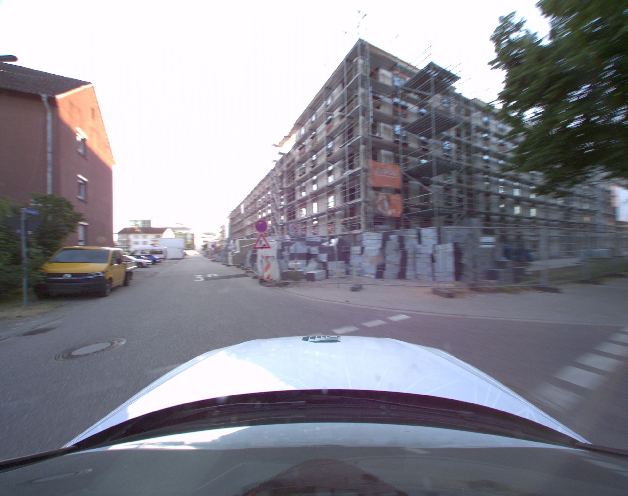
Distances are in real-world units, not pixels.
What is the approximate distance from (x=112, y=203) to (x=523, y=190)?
3995 cm

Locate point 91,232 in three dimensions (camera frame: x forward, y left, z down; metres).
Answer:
(15.64, 15.08, -0.92)

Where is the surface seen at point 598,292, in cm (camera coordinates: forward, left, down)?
(756, -901, 147)

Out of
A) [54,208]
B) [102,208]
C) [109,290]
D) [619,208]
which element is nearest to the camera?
[109,290]

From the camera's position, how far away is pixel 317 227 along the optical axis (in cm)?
2274

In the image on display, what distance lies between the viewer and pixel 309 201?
77.1 feet

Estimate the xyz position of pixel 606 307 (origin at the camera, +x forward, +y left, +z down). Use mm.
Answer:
(5767, -7077, 1475)

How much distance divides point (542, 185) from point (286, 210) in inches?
905

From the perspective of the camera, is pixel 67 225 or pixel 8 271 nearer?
pixel 8 271

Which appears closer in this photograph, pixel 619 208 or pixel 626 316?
pixel 626 316

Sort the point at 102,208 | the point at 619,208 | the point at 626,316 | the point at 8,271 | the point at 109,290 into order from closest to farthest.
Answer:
the point at 626,316 → the point at 8,271 → the point at 109,290 → the point at 102,208 → the point at 619,208

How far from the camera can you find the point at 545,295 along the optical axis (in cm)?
722

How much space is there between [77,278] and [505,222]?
112ft

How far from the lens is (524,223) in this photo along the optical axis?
1088 inches

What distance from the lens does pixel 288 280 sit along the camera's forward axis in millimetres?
11756

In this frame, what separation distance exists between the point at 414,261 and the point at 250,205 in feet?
123

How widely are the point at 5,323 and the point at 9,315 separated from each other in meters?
1.00

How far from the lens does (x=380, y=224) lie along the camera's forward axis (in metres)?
15.6

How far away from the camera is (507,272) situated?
12.5m

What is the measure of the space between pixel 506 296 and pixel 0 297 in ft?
52.1

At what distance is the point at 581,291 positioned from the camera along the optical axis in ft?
25.6

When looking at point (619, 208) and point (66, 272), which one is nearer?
point (66, 272)

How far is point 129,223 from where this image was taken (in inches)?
1587
